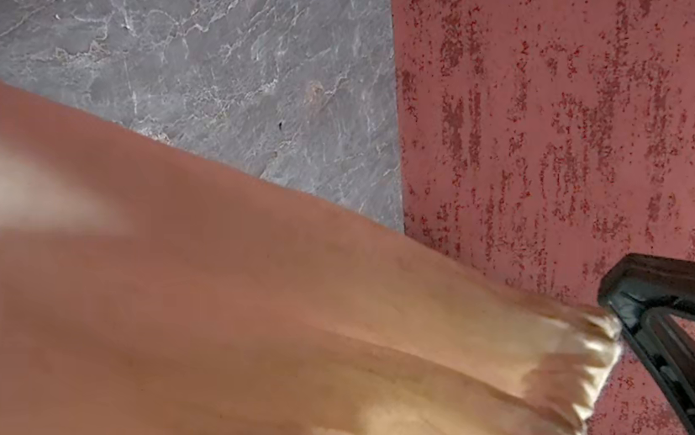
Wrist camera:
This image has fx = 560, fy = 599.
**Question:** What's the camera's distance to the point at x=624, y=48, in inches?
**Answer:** The point at x=624, y=48 is at a depth of 23.2 inches.

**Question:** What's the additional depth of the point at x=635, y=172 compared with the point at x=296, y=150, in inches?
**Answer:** The front-to-back separation from the point at x=296, y=150 back to the point at x=635, y=172 is 4.8 inches.

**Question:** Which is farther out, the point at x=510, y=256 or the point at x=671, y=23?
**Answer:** Measured from the camera, the farther of the point at x=510, y=256 and the point at x=671, y=23 is the point at x=510, y=256.

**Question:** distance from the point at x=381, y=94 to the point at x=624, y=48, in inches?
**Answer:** The vector from the point at x=381, y=94 to the point at x=624, y=48 has a length of 8.3 inches.

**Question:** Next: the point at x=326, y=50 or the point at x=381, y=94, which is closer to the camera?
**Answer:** Between the point at x=326, y=50 and the point at x=381, y=94, the one more in the foreground is the point at x=326, y=50.

